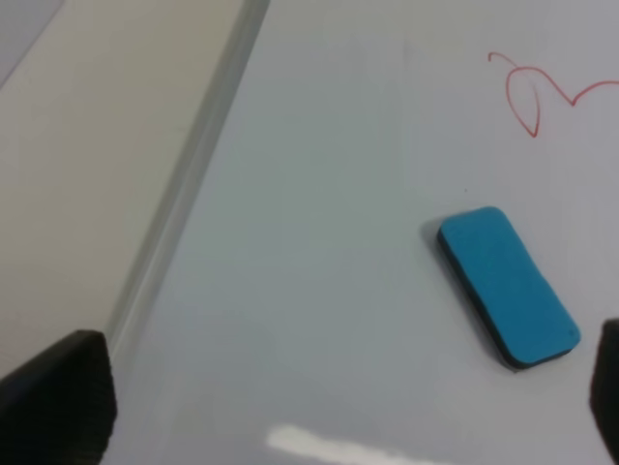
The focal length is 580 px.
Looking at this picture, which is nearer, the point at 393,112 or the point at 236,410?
the point at 236,410

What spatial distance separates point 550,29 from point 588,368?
31.0 centimetres

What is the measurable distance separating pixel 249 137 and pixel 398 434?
0.236 metres

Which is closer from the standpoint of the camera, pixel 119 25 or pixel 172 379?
pixel 172 379

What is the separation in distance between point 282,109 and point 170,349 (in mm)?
208

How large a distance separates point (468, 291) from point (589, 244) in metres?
0.102

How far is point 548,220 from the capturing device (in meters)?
0.417

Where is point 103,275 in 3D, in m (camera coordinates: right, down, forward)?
(-0.129, 0.024, 0.362)

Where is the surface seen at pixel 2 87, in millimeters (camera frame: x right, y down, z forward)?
(-233, -111, 442)

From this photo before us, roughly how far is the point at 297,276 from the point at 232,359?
0.228ft

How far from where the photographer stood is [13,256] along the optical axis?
1.190 feet

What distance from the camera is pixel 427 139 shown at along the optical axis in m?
0.447

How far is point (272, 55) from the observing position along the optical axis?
1.585 feet

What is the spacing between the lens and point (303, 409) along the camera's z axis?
325mm

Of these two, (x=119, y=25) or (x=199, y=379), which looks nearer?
(x=199, y=379)

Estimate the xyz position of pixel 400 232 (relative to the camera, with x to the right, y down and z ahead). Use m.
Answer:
(0.059, -0.002, 0.403)

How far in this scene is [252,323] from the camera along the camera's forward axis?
0.353 metres

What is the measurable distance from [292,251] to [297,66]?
0.174m

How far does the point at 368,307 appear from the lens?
369 millimetres

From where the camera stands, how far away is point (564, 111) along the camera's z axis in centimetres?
47.1

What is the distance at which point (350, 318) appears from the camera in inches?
14.31
